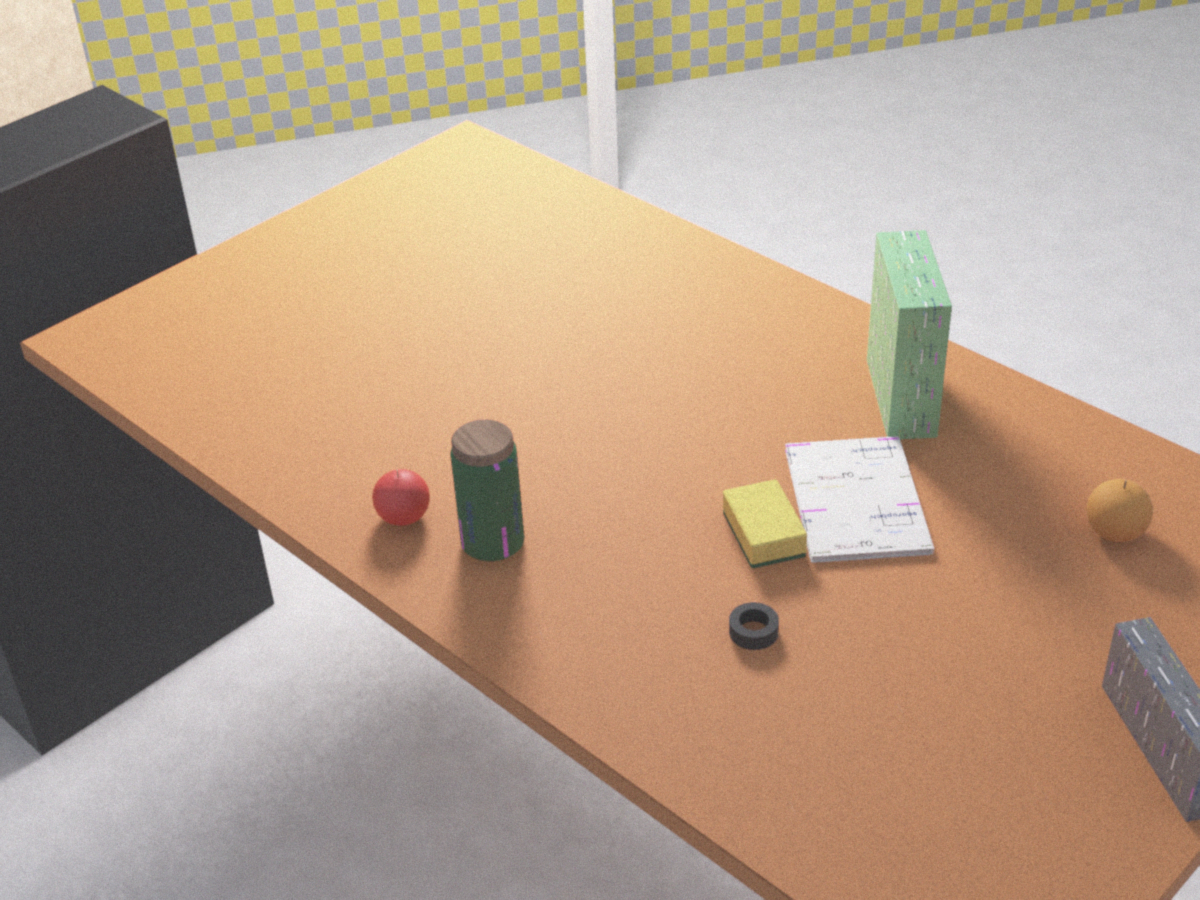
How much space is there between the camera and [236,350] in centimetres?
222.7

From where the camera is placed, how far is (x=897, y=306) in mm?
1919

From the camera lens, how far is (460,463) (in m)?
1.808

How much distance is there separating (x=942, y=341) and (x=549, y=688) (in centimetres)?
61.5

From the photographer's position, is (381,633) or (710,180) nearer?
(381,633)

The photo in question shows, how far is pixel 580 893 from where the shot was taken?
2.574 meters

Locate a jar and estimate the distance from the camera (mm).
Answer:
[487,490], 1816 mm

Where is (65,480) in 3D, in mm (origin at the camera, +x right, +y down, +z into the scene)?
(-829, 47, 2614)

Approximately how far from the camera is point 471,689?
2911mm

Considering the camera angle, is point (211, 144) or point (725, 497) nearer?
point (725, 497)

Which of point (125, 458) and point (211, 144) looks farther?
point (211, 144)

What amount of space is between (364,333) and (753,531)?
26.22 inches

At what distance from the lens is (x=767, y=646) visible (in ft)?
5.800

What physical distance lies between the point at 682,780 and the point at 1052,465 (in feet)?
2.115

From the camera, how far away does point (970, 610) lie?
70.88 inches

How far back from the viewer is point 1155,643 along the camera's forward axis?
1628 millimetres

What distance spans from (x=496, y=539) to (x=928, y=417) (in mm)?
544

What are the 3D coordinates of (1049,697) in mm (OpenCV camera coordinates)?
(453, 250, 1700)
